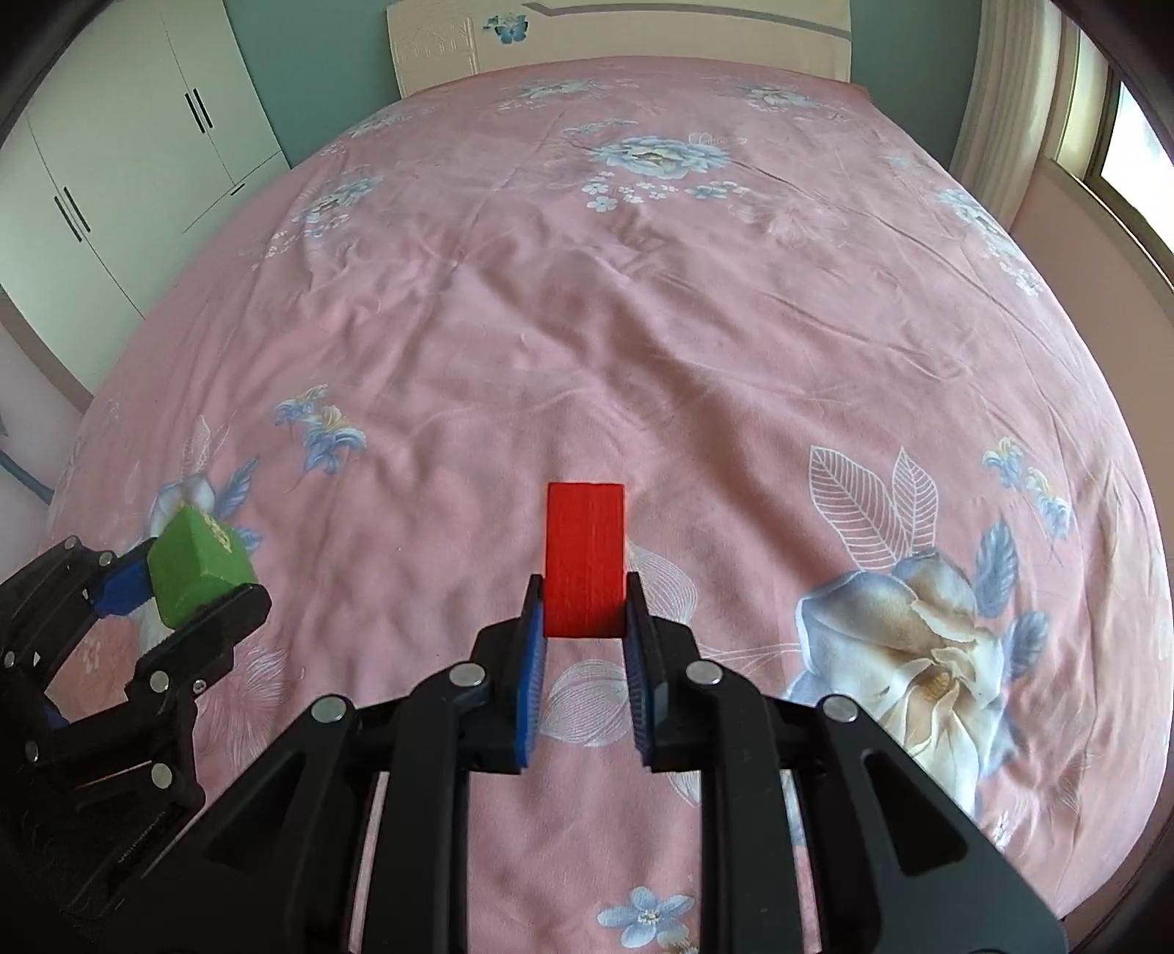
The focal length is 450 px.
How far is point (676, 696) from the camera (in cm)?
7.7
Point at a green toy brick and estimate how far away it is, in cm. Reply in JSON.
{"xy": [213, 555], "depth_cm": 10.1}
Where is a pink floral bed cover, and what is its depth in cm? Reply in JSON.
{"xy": [706, 286], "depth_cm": 36.5}
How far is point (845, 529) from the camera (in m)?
0.245
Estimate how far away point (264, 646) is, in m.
0.249
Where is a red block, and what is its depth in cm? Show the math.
Pixel: (585, 514)
Opposite edges: (584, 483), (584, 637)
Size in the image = 637 - 483 = 154 px
Physical size: about 3.9 cm
Distance = focal length * physical size / size in the image = 450 * 3.9 / 154 = 11.4 cm
